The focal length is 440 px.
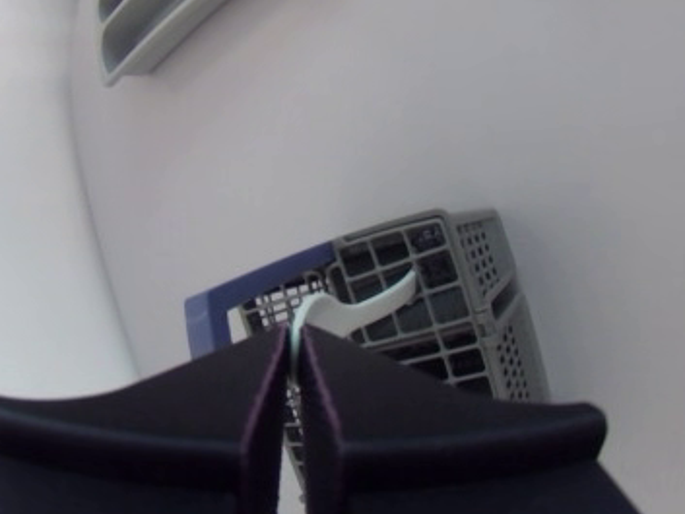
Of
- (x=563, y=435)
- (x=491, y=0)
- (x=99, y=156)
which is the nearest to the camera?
(x=563, y=435)

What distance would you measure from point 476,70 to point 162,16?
1.297 ft

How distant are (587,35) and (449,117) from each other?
121mm

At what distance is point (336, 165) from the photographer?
1.184 feet

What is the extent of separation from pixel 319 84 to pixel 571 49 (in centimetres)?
21.1

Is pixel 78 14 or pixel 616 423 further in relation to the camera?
pixel 78 14

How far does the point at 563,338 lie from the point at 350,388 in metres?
0.272

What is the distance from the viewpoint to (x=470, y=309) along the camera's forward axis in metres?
0.196

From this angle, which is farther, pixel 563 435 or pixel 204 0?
pixel 204 0

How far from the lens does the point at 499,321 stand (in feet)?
0.742

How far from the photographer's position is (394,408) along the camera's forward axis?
0.054m

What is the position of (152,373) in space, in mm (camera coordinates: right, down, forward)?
(-261, 168, 561)

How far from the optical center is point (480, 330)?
19.7cm

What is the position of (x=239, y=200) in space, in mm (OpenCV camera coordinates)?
(-102, -55, 425)

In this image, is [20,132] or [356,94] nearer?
[356,94]

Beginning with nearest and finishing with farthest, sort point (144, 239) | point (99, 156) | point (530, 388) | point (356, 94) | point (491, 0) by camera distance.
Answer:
1. point (530, 388)
2. point (491, 0)
3. point (356, 94)
4. point (144, 239)
5. point (99, 156)

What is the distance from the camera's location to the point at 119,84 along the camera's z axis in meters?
0.525

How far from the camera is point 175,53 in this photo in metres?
0.452

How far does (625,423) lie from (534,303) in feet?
0.399

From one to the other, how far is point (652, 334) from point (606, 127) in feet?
0.469

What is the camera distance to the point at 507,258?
0.280m

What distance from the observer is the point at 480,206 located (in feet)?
0.990

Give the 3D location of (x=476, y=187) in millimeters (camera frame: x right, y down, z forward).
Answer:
(96, -48, 302)
